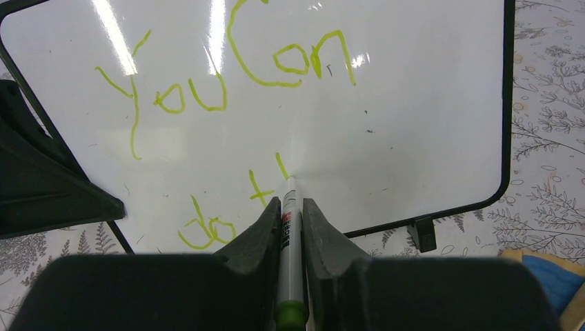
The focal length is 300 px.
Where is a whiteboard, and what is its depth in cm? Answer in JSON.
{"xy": [187, 89], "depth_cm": 18.6}
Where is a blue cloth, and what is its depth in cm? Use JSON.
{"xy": [561, 283], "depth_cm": 20.9}
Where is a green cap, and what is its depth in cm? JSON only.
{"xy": [291, 313], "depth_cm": 7.6}
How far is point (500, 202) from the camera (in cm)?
25.4
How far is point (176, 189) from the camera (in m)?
0.218
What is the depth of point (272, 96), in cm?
18.8
